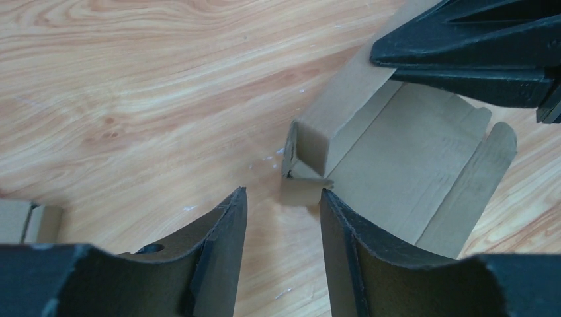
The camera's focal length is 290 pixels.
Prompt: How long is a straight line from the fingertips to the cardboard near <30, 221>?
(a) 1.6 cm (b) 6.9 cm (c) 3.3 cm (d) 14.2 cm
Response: (d)

